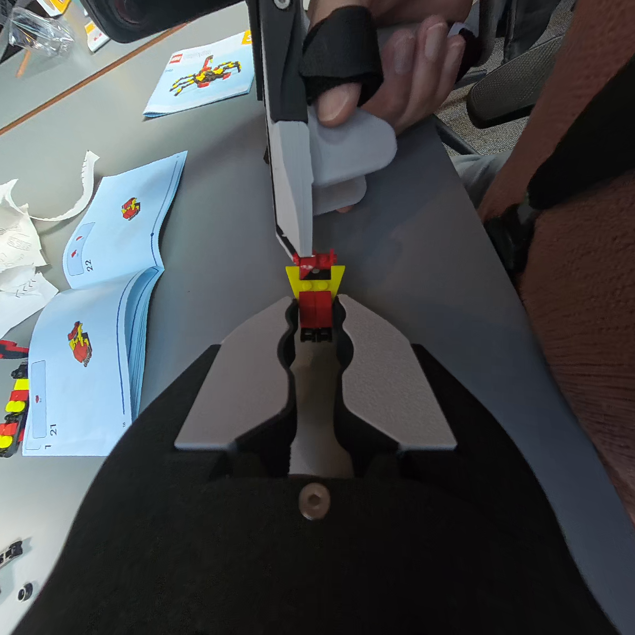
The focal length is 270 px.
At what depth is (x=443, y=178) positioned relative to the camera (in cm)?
16.5

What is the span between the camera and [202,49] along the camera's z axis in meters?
0.312

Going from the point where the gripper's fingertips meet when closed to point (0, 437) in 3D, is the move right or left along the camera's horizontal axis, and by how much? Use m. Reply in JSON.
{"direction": "left", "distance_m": 0.231}

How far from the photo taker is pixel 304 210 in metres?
0.122

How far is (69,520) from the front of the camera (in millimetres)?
166

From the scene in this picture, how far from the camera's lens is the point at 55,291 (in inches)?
9.59

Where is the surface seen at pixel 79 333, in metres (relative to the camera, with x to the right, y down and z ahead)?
(-0.168, 0.012, 0.188)

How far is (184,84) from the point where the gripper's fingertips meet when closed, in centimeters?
33.1

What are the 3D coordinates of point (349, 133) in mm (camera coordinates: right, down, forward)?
(14, -84, 122)

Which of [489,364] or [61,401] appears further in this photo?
[61,401]

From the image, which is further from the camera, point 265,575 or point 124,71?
point 124,71

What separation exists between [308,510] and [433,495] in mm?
24

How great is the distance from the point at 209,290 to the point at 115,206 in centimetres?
15.2

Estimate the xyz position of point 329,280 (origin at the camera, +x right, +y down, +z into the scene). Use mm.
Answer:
(6, -19, 135)

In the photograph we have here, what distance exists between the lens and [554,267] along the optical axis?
10.1 centimetres

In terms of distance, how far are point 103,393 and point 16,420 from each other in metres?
0.092

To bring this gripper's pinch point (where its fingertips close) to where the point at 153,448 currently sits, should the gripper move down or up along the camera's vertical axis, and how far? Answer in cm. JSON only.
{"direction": "down", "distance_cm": 4.0}

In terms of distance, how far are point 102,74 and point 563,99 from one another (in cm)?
55.7

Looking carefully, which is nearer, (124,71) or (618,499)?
(618,499)

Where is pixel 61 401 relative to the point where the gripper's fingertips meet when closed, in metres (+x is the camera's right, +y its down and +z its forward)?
(-0.177, 0.068, 0.042)

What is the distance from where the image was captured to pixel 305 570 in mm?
41

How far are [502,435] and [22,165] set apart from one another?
585 mm

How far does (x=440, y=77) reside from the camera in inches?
5.52

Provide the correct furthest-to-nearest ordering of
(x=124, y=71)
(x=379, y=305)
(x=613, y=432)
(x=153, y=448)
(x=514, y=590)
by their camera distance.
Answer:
1. (x=124, y=71)
2. (x=379, y=305)
3. (x=613, y=432)
4. (x=153, y=448)
5. (x=514, y=590)

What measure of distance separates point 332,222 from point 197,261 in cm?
10.8

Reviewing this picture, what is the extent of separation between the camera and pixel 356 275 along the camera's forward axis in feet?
0.532

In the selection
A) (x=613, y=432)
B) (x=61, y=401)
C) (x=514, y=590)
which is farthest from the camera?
(x=61, y=401)
